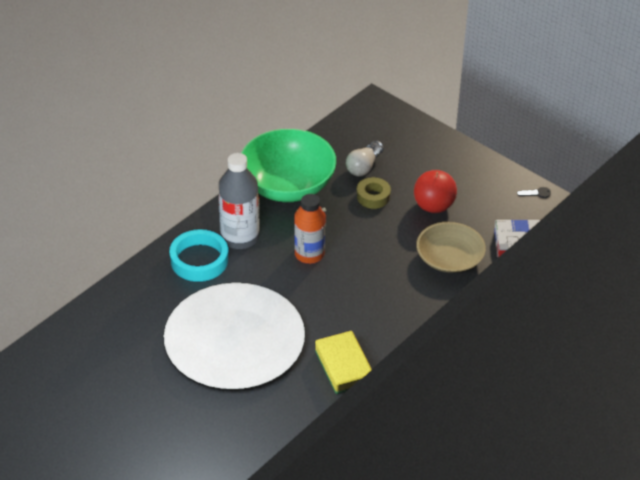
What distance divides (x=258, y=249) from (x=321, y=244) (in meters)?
0.11

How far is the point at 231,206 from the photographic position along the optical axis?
2.40 meters

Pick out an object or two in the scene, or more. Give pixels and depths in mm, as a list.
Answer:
- bowl (451,247): 2473 mm
- bottle (310,230): 2396 mm

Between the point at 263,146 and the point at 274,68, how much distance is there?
5.466ft

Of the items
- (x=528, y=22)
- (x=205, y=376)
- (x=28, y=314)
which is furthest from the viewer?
(x=28, y=314)

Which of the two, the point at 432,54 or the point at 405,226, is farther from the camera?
the point at 432,54

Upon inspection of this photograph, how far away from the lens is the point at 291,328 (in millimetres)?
2330

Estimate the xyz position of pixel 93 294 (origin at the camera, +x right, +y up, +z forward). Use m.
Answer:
(-0.365, -0.088, 2.393)

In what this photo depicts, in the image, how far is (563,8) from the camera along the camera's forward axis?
2.79 m

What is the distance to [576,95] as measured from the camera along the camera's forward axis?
2884 mm

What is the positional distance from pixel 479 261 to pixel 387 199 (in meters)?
0.22

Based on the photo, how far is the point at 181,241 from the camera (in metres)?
2.45

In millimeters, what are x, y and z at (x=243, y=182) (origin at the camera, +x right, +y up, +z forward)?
(-123, 92, 2382)

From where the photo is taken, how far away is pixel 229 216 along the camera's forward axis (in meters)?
2.42

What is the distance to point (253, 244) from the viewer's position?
2.48 metres

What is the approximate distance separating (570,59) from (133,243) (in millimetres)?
1347

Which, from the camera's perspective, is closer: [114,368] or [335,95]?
[114,368]

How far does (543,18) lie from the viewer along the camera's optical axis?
2834 mm
